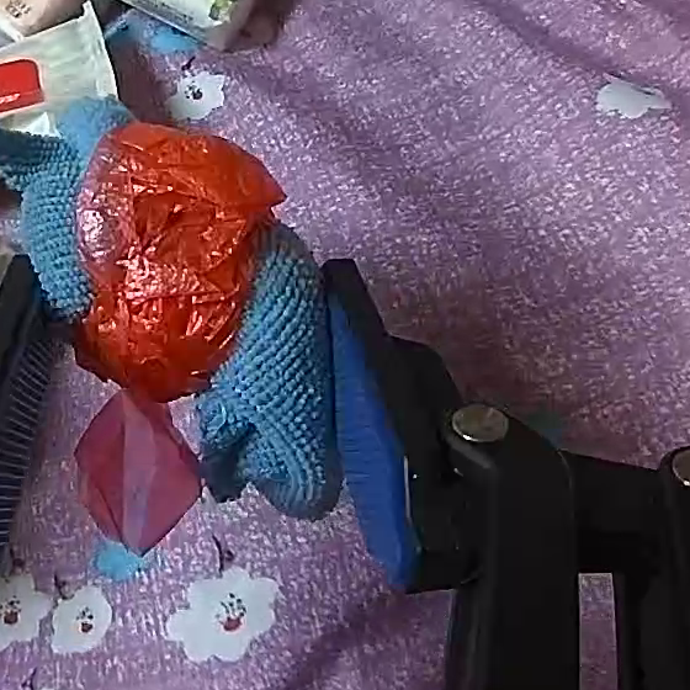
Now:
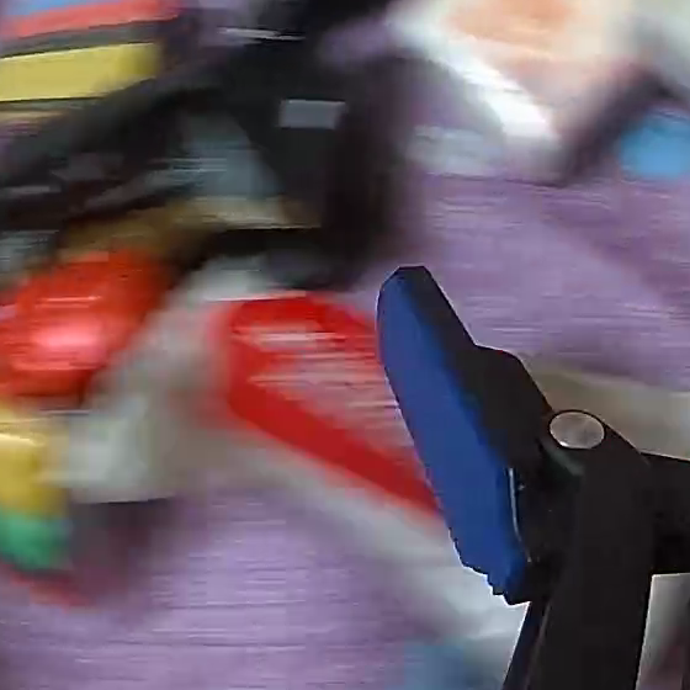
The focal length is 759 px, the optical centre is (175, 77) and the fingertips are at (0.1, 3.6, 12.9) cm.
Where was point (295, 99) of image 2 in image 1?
out of view
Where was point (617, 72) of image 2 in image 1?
out of view
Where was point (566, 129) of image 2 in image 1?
[38, 25]
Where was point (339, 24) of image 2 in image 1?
out of view
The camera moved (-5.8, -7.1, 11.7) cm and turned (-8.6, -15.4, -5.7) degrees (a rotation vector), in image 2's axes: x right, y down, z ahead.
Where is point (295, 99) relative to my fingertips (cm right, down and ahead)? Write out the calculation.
In image 1: out of view, so can't triangulate
Depth by eye ≈ 16.9 cm
Right of the camera = (x - centre x) × depth / focal length = (295 - 175) × 16.9 / 759 = 2.7 cm
Down from the camera = (y - centre y) × depth / focal length = (99 - 77) × 16.9 / 759 = 0.5 cm
Offset = (right, down, depth) - fingertips = (2.7, 0.5, 16.9) - (0.1, 3.6, 12.9) = (2.6, -3.1, 4.0) cm
Between the fingers? no
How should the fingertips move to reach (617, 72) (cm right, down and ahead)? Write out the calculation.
In image 1: out of view, so can't triangulate
Depth by eye ≈ 14.4 cm
Right of the camera ≈ 9.6 cm
Down from the camera ≈ -0.1 cm
Offset = (right, down, depth) - fingertips = (9.6, -0.1, 14.4) - (0.1, 3.6, 12.9) = (9.5, -3.7, 1.5) cm
Between the fingers? no
